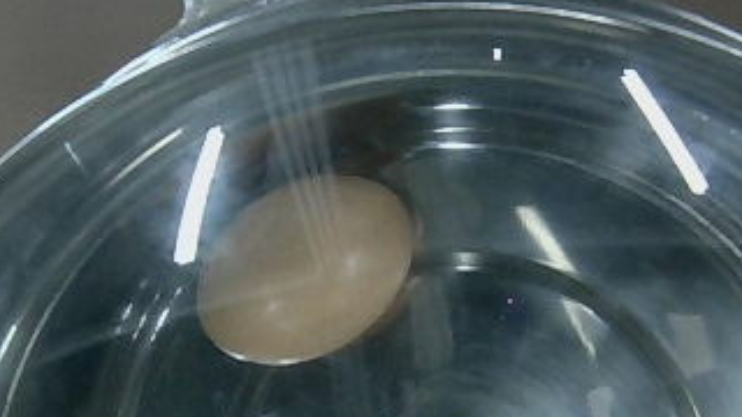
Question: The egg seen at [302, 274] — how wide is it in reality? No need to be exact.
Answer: Approximately 0.06 meters

